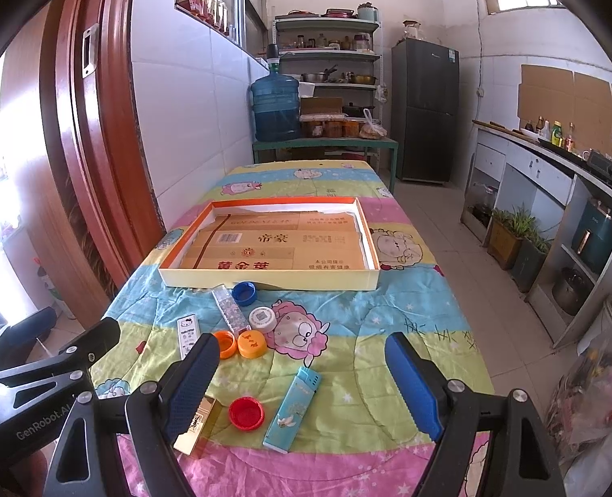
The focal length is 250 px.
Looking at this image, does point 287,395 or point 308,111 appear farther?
point 308,111

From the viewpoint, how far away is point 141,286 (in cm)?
32.4

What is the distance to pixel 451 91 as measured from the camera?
168.4cm

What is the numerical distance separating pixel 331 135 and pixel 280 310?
1274 mm

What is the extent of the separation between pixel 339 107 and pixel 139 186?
1.27 m

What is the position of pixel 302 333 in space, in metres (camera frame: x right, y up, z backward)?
(-0.003, -0.091, -0.255)

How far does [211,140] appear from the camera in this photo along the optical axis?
0.71m

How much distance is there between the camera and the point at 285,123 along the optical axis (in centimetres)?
126.7

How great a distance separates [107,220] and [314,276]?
0.40 m

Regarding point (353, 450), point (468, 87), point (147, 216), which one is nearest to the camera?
point (353, 450)

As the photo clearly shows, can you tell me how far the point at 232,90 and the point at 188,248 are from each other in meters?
0.85

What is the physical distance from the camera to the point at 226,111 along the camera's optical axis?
82.3 cm

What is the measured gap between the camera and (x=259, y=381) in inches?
8.13

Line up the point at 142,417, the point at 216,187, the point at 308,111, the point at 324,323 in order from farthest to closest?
the point at 308,111, the point at 216,187, the point at 324,323, the point at 142,417

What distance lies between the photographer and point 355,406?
0.596 feet

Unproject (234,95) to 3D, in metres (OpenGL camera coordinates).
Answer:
(-0.310, 0.681, -0.912)

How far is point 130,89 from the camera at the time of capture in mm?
296

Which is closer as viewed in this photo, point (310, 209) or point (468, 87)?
point (310, 209)

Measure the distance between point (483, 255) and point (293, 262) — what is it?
4.608 feet

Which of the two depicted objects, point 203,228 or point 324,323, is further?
point 203,228

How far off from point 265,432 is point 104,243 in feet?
1.52

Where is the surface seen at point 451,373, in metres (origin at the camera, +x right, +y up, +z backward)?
(0.148, -0.123, -0.195)

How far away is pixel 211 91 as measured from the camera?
2.189 ft
